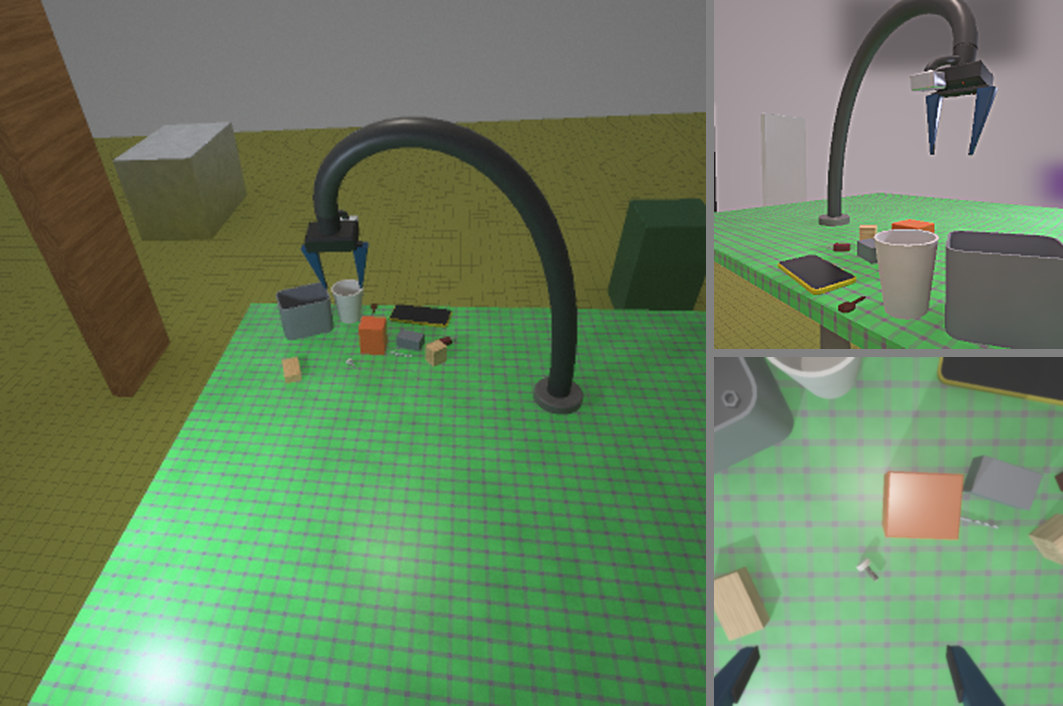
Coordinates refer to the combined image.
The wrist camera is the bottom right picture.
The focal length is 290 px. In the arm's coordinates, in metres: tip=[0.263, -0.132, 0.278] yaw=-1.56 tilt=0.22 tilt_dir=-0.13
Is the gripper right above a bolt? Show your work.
Bolt: at (867, 568)
Spot straight below the gripper: (864, 544)
Offset right in the picture: about 0.004 m
Offset up in the picture: about -0.022 m
Picture right, in the arm's axes = (cos(yaw), sin(yaw)) = (cos(-1.56), sin(-1.56)) = (0.011, -1.000)
Picture up, in the arm's axes = (-sin(yaw), cos(yaw)) = (1.000, 0.011)
Move = offset right * picture right + offset up * picture up = 0.004 * (0.011, -1.000) + (-0.022) * (1.000, 0.011) = (-0.022, -0.004) m
Target = tip + move = (0.263, -0.132) + (-0.022, -0.004) = (0.241, -0.136) m
Distance to move = sqrt((-0.022)^2 + (-0.004)^2) = 0.022 m
Lined up (within 0.02 m)? 0.022 >= 0.02, so no
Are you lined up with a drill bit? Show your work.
Drill bit: at (977, 522)
Spot straight below the gripper: (864, 544)
Offset right in the picture: about 0.110 m
Offset up in the picture: about 0.022 m
Picture right, in the arm's axes = (cos(yaw), sin(yaw)) = (cos(-1.56), sin(-1.56)) = (0.011, -1.000)
Picture up, in the arm's axes = (-sin(yaw), cos(yaw)) = (1.000, 0.011)
Move = offset right * picture right + offset up * picture up = 0.110 * (0.011, -1.000) + 0.022 * (1.000, 0.011) = (0.023, -0.110) m
Target = tip + move = (0.263, -0.132) + (0.023, -0.110) = (0.286, -0.242) m
Distance to move = sqrt(0.023^2 + (-0.110)^2) = 0.112 m
Lined up (within 0.02 m)? 0.112 >= 0.02, so no
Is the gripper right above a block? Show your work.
Block: at (922, 504)
Spot straight below the gripper: (864, 544)
Offset right in the picture: about 0.044 m
Offset up in the picture: about 0.044 m
Picture right, in the arm's axes = (cos(yaw), sin(yaw)) = (cos(-1.56), sin(-1.56)) = (0.011, -1.000)
Picture up, in the arm's axes = (-sin(yaw), cos(yaw)) = (1.000, 0.011)
Move = offset right * picture right + offset up * picture up = 0.044 * (0.011, -1.000) + 0.044 * (1.000, 0.011) = (0.044, -0.044) m
Target = tip + move = (0.263, -0.132) + (0.044, -0.044) = (0.307, -0.176) m
Distance to move = sqrt(0.044^2 + (-0.044)^2) = 0.062 m
Lined up (within 0.02 m)? 0.062 >= 0.02, so no
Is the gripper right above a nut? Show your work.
Nut: at (728, 396)
Spot straight below the gripper: (864, 544)
Offset right in the picture: about -0.118 m
Offset up in the picture: about 0.136 m
Picture right, in the arm's axes = (cos(yaw), sin(yaw)) = (cos(-1.56), sin(-1.56)) = (0.011, -1.000)
Picture up, in the arm's axes = (-sin(yaw), cos(yaw)) = (1.000, 0.011)
Move = offset right * picture right + offset up * picture up = -0.118 * (0.011, -1.000) + 0.136 * (1.000, 0.011) = (0.135, 0.119) m
Target = tip + move = (0.263, -0.132) + (0.135, 0.119) = (0.398, -0.013) m
Distance to move = sqrt(0.135^2 + 0.119^2) = 0.180 m
Lined up (within 0.02 m)? 0.180 >= 0.02, so no
